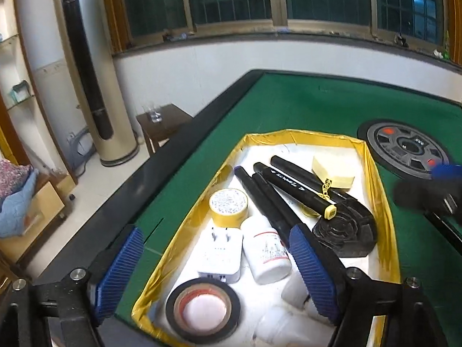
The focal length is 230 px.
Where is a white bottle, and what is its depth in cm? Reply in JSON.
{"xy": [266, 255], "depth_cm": 17.0}
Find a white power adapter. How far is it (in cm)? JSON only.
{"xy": [217, 253], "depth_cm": 18.6}
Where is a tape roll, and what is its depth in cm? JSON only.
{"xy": [203, 310], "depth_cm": 15.7}
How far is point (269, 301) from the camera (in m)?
0.160
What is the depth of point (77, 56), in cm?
126.5
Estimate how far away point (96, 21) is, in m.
1.282
